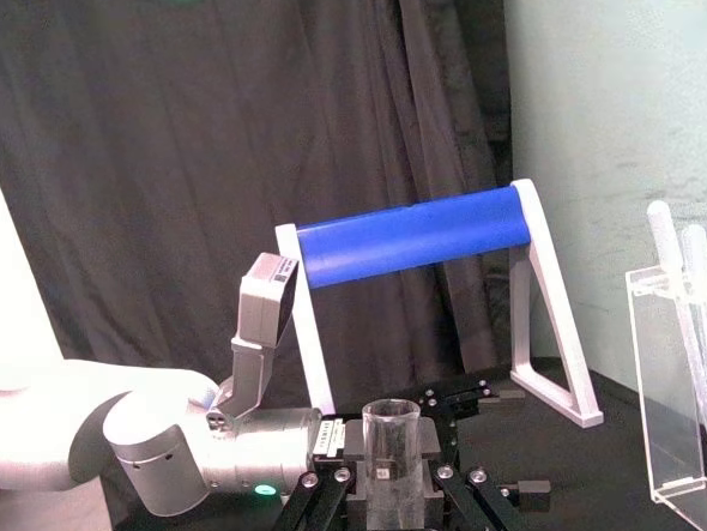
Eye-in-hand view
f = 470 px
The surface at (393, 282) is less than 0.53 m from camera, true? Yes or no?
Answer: No.
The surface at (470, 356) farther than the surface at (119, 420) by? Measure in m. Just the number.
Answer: 0.542
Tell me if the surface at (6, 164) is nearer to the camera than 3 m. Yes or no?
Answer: Yes.
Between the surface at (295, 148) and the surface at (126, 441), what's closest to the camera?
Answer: surface at (126, 441)
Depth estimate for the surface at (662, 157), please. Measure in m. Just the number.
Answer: 0.792
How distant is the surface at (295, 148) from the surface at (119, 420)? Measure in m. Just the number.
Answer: 0.918
